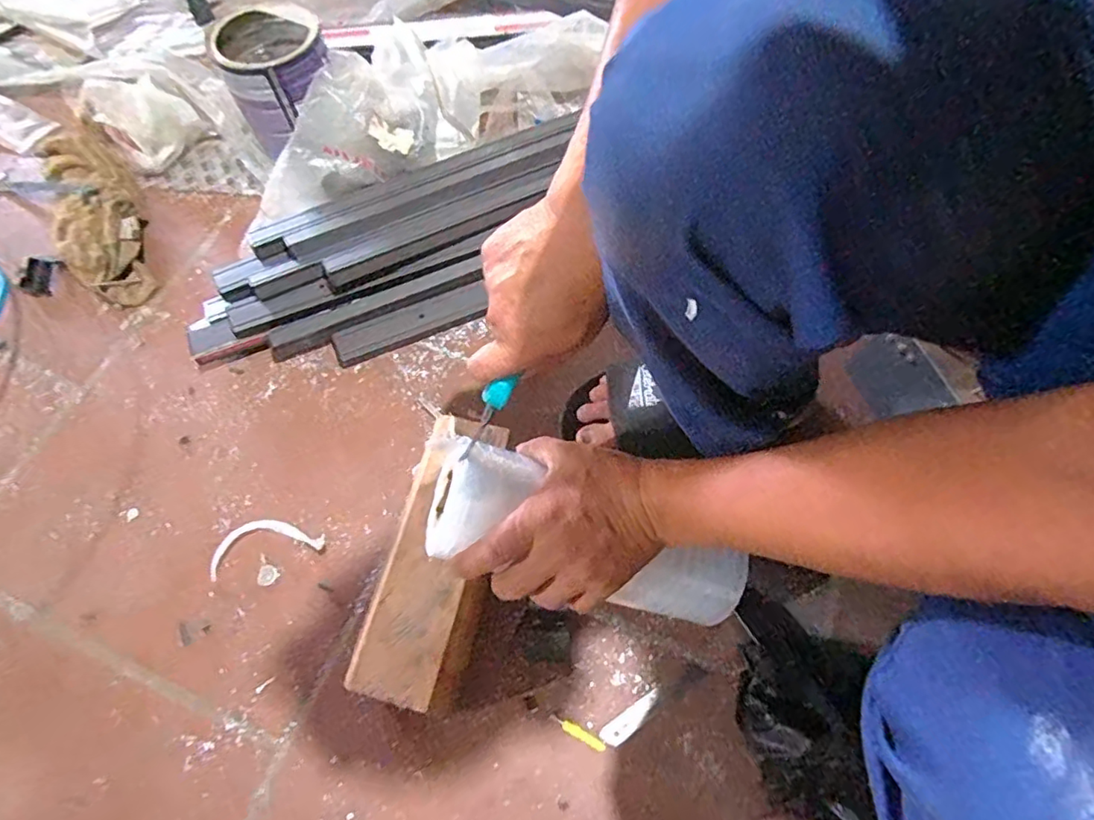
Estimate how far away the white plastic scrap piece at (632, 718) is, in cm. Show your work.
Opposite edges: (601, 740), (659, 693)
Actual size ≈ 6.4 cm
Size in pixels = √((659 − 601)² + (740 − 693)²) = 75 px
Focal length ≈ 570 px
Distance from the camera = focal length × actual size ÷ size in pixels = 570 × 6.4 ÷ 75 = 48.6 cm
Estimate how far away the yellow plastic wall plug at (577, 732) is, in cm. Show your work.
Opposite edges: (554, 718), (606, 749)
Actual size ≈ 5.1 cm
Size in pixels = √((606 − 554)² + (749 − 718)²) = 61 px
Distance from the camera = focal length × actual size ÷ size in pixels = 570 × 5.1 ÷ 61 = 47.7 cm
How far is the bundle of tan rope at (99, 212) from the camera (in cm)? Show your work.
Opposite edges: (81, 117), (115, 306)
Actual size ≈ 23.9 cm
Size in pixels = √((115 − 81)² + (306 − 117)²) = 192 px
Distance from the camera = focal length × actual size ÷ size in pixels = 570 × 23.9 ÷ 192 = 71.0 cm
